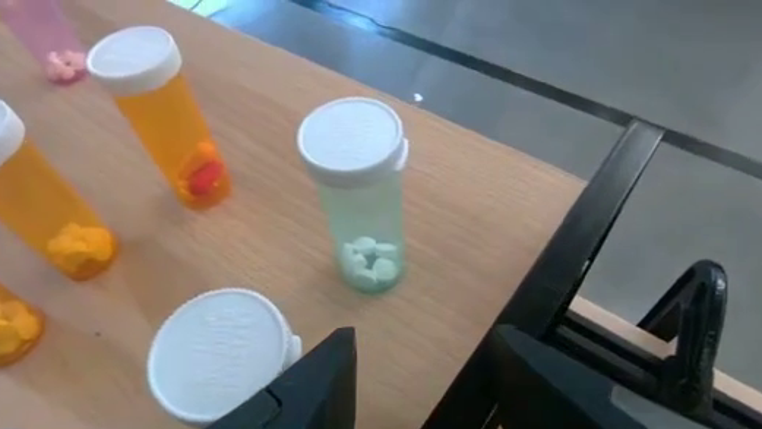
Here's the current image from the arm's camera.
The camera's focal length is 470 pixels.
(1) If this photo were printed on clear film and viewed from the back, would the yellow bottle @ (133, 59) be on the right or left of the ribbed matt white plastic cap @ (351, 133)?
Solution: Right.
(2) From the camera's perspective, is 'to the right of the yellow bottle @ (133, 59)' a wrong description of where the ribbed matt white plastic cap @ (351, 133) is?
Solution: No.
